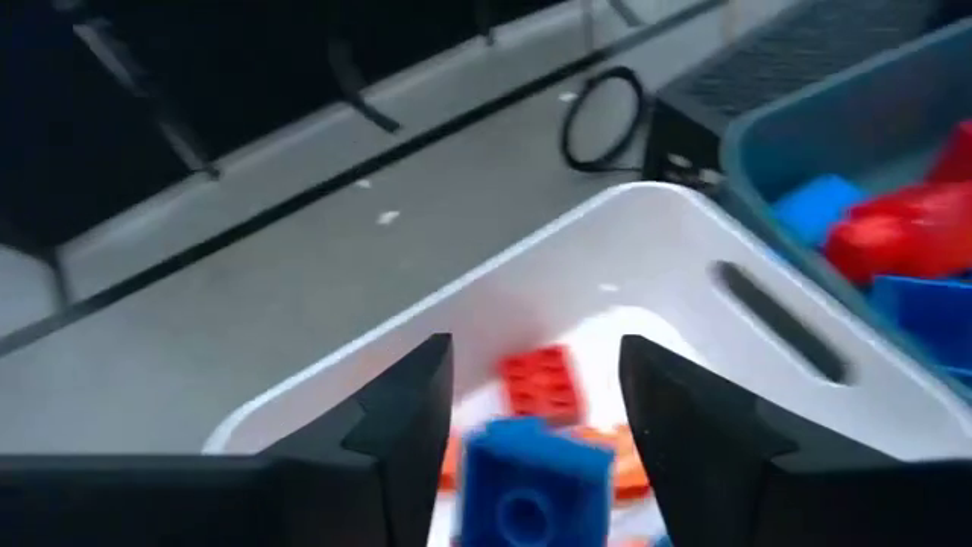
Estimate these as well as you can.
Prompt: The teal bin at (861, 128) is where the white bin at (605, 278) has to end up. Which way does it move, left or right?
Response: Right.

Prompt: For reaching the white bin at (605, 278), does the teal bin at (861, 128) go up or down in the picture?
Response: Down.

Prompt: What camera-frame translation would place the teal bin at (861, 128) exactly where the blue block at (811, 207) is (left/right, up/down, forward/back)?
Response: 3.2 cm left, 4.0 cm down, 1.0 cm back.

